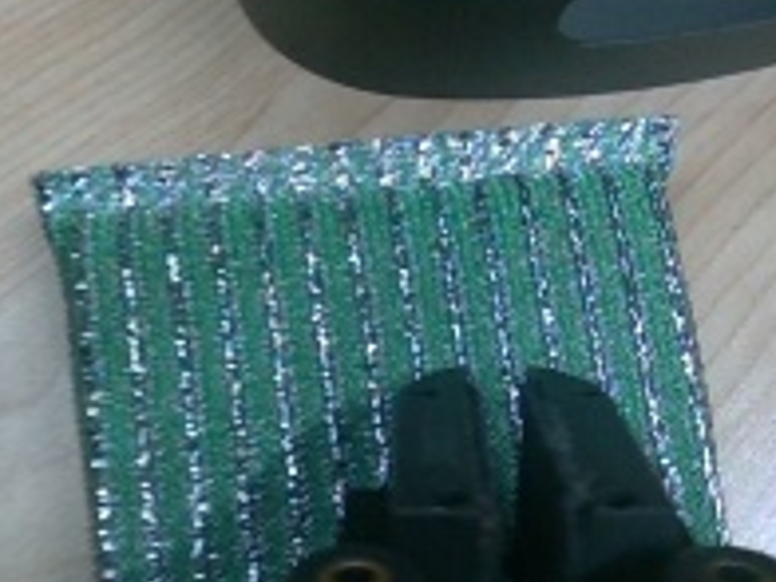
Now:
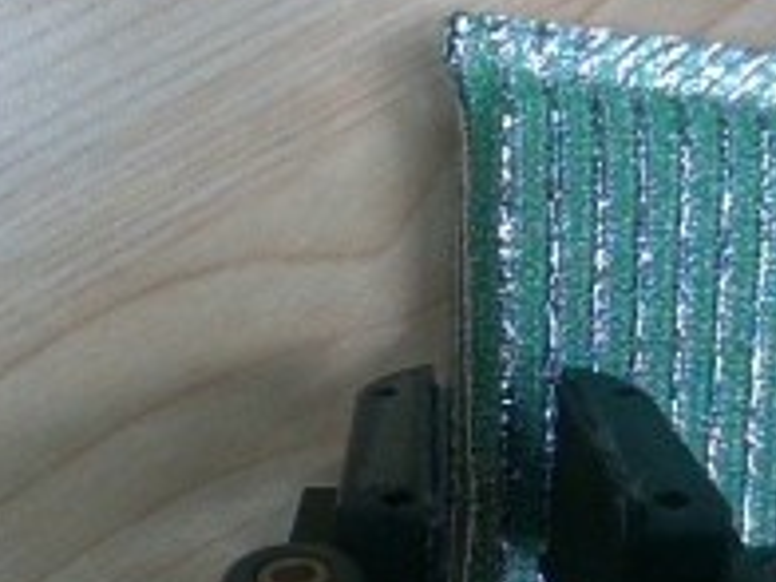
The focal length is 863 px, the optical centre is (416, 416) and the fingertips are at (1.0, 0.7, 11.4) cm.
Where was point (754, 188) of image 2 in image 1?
[390, 264]
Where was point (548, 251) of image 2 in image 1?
[180, 367]
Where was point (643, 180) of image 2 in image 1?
[272, 284]
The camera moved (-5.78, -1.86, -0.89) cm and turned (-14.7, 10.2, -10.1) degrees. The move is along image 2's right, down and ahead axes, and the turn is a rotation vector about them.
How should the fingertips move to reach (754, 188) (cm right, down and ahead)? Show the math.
Match in image 1: (390, 264)
Lens distortion: small
Corrected for the turn = (390, 264) rotated by (14.7, -10.2, 10.1) degrees = (276, -3)
Parallax in x = 276 − 754 = -478 px
Pixels from centre = 276 − 416 = -140 px
Depth = (focal length × move right − pixels from centre × move ahead) ÷ parallax = (863 × (-5.78) − (-140) × (-0.89)) ÷ (-478) = (-4988.14 − 124.6) ÷ (-478) = -5112.74 ÷ (-478) = 10.7 cm
Right of the camera = (x − centre x) × depth ÷ focal length = (754 − 416) × 10.7 ÷ 863 = 4.2 cm
Down from the camera = (y − centre y) × depth ÷ focal length = (188 − 416) × 10.7 ÷ 863 = -2.8 cm
Offset = (right, down, depth) − fingertips = (4.2, -2.8, 10.7) − (1.0, 0.7, 11.4) = (3.2, -3.5, -0.7) cm
Between the fingers? no
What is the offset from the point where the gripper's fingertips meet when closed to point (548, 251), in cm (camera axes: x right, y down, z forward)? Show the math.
Match in image 1: (180, 367)
Lens distortion: small
Corrected for the turn = (180, 367) rotated by (14.7, -10.2, 10.1) degrees = (20, 63)
Parallax in x = 20 − 548 = -528 px
Pixels from centre = 20 − 416 = -396 px
Depth = (focal length × move right − pixels from centre × move ahead) ÷ parallax = (863 × (-5.78) − (-396) × (-0.89)) ÷ (-528) = (-4988.14 − 352.44) ÷ (-528) = -5340.58 ÷ (-528) = 10.1 cm
Right of the camera = (x − centre x) × depth ÷ focal length = (548 − 416) × 10.1 ÷ 863 = 1.5 cm
Down from the camera = (y − centre y) × depth ÷ focal length = (251 − 416) × 10.1 ÷ 863 = -1.9 cm
Offset = (right, down, depth) − fingertips = (1.5, -1.9, 10.1) − (1.0, 0.7, 11.4) = (0.5, -2.6, -1.3) cm
Between the fingers? no
